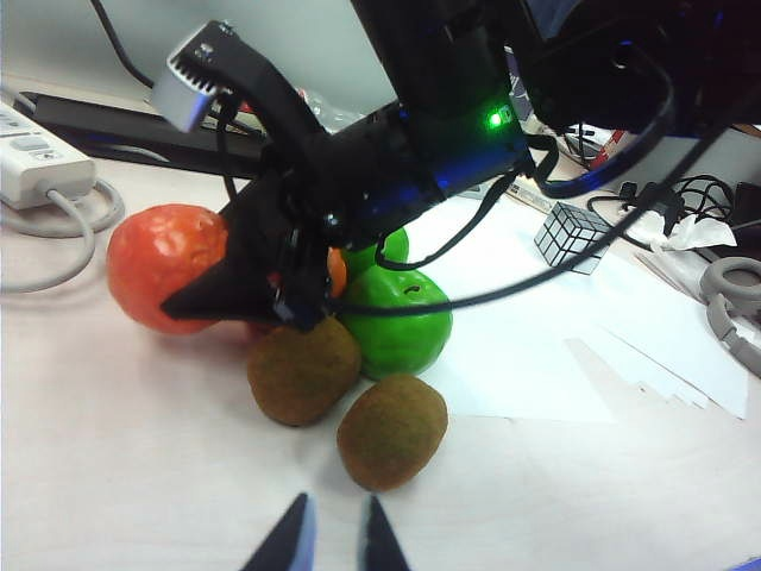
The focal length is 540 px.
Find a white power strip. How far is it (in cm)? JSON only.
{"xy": [38, 161], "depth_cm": 36.9}
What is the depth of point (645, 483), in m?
0.39
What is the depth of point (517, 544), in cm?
31.4
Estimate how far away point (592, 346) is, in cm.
52.3
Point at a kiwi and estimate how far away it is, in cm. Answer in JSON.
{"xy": [392, 431], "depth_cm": 28.5}
